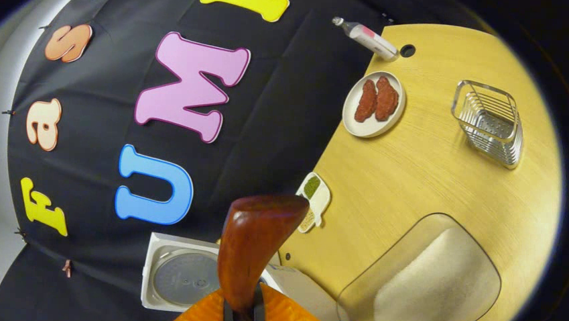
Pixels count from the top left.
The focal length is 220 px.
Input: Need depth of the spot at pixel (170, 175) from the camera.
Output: 702 mm.
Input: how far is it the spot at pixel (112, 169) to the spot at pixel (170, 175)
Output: 251 mm.
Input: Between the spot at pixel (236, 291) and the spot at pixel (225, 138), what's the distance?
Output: 664 mm.
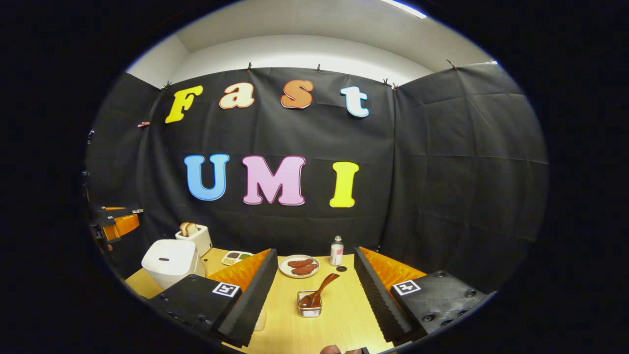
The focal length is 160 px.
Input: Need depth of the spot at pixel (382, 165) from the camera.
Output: 1008 mm.
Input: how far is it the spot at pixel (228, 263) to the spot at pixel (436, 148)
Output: 1362 mm.
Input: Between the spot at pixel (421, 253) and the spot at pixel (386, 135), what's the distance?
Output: 934 mm.
